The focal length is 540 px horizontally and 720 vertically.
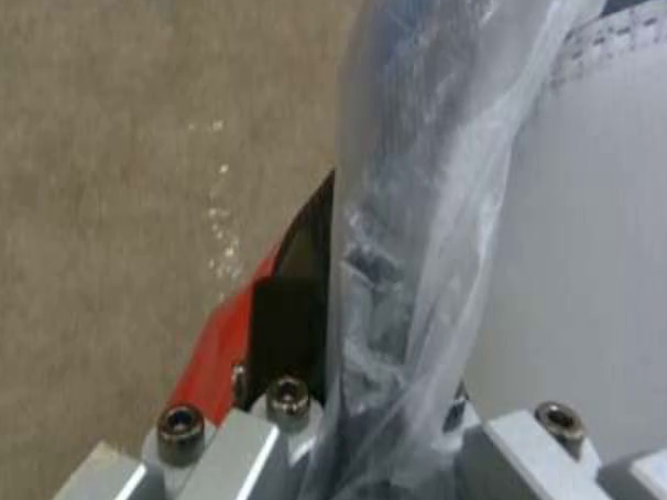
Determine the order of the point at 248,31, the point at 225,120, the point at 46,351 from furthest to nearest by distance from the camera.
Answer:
1. the point at 248,31
2. the point at 225,120
3. the point at 46,351

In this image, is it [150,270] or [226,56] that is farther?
[226,56]

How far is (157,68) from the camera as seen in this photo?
0.623m

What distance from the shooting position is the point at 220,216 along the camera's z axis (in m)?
0.558

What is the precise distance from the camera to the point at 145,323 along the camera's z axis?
48.7cm

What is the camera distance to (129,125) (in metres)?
0.579

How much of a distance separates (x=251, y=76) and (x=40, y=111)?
0.791 ft

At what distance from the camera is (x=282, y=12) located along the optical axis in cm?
71.7

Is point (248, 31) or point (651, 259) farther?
point (248, 31)

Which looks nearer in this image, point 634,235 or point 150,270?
point 634,235

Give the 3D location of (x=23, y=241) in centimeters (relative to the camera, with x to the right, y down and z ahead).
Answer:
(-29.6, -0.6, 49.0)

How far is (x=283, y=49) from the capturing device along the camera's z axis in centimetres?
68.7

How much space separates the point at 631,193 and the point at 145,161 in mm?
491

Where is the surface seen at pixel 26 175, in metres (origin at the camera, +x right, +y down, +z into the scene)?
(-0.310, -0.057, 0.520)

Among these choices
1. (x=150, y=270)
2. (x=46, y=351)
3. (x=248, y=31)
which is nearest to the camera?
(x=46, y=351)

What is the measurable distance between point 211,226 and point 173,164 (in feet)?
0.236

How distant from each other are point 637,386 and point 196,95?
21.30 inches

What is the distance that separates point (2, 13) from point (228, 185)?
317 millimetres

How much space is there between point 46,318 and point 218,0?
1.272ft

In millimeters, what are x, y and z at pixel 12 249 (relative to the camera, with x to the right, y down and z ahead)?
(-303, -1, 483)

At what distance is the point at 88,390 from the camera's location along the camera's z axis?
448 mm

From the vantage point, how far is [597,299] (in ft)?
0.553

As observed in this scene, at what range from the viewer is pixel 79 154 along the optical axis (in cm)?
54.6
